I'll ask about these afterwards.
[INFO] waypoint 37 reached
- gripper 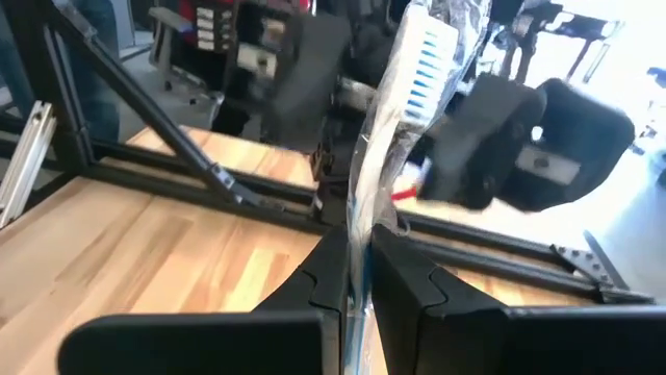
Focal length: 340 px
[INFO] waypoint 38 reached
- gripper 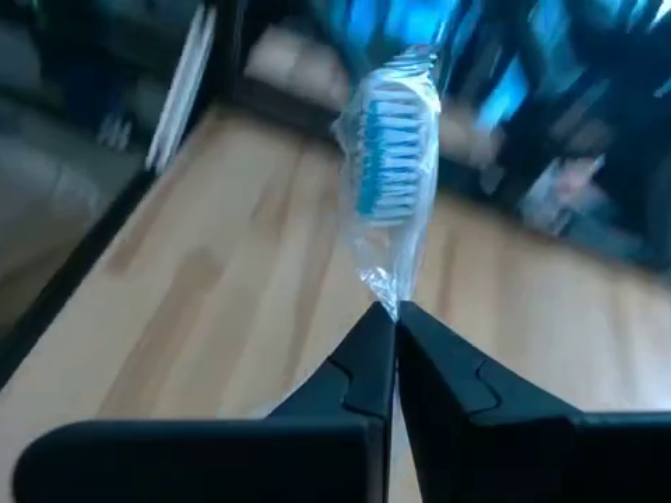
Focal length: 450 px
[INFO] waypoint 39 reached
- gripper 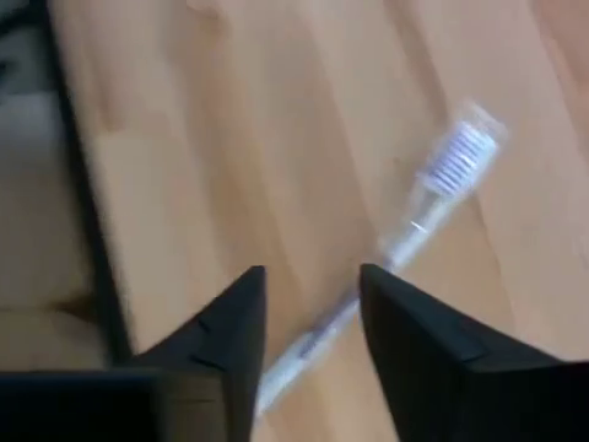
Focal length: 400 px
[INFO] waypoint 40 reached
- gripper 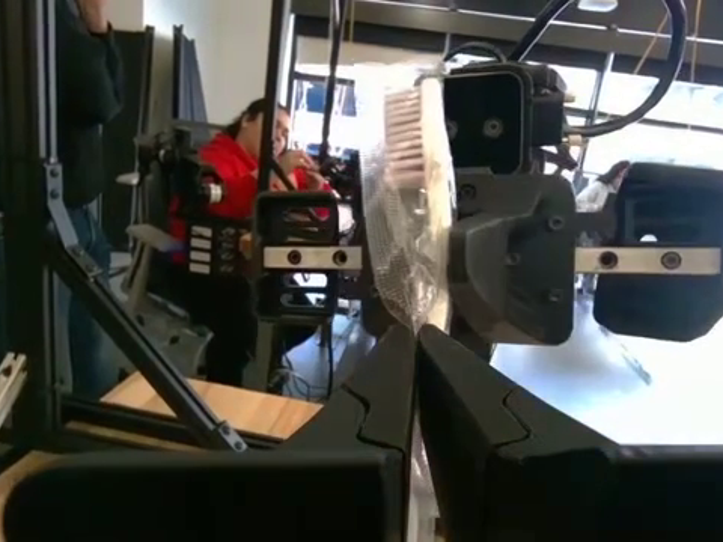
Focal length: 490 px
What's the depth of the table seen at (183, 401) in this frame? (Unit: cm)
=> 47.3 centimeters
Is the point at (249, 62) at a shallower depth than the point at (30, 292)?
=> no
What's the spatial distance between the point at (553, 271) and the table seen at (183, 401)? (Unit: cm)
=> 40.5 centimeters
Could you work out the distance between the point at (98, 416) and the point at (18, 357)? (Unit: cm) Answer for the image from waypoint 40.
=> 11.1 centimeters
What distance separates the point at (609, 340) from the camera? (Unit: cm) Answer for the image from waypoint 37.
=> 3.5 centimeters
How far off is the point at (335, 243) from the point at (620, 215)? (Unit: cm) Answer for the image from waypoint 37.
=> 271.6 centimeters
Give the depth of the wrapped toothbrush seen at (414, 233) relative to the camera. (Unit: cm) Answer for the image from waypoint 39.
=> 17.9 centimeters
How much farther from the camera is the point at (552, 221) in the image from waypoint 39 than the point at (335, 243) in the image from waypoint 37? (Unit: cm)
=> 7.8 centimeters
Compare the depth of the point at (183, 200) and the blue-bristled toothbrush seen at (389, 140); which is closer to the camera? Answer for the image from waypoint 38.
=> the blue-bristled toothbrush seen at (389, 140)
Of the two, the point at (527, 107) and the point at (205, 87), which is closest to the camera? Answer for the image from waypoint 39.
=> the point at (527, 107)
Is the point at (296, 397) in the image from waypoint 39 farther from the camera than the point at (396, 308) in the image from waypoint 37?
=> yes
